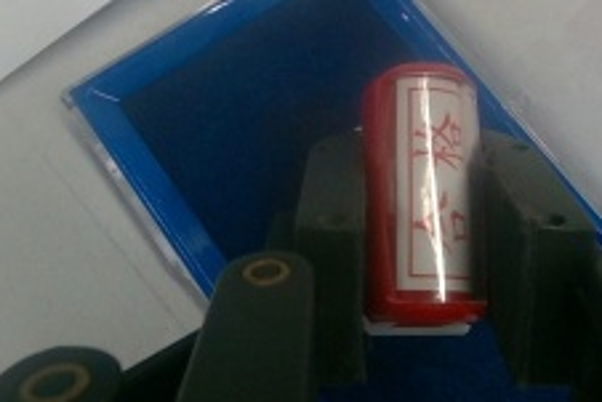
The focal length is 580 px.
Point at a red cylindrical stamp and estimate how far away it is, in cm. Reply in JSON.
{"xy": [419, 99], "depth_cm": 9.3}
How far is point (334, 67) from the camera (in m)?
0.146
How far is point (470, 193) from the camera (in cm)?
9.0
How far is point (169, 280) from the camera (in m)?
0.140
